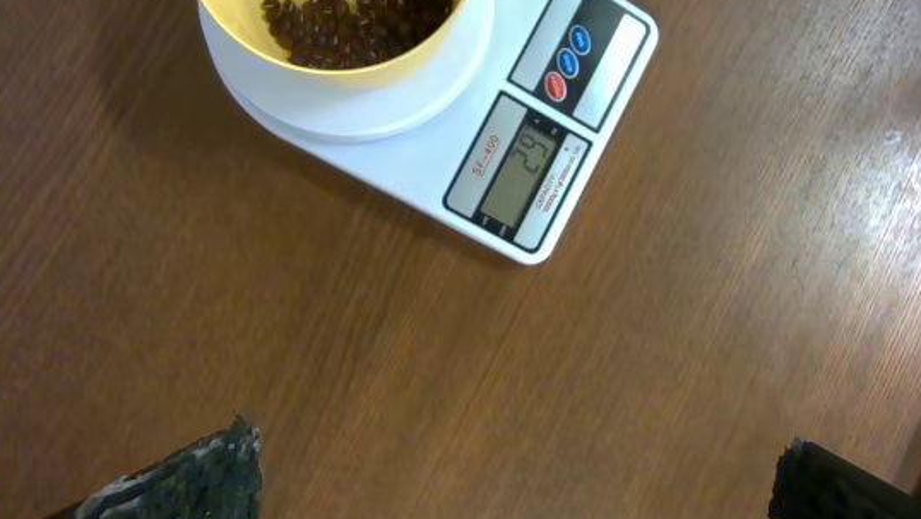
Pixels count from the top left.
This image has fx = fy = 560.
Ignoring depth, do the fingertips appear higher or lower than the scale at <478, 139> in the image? lower
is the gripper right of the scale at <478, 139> yes
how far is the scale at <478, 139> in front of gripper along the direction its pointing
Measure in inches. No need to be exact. 8 inches
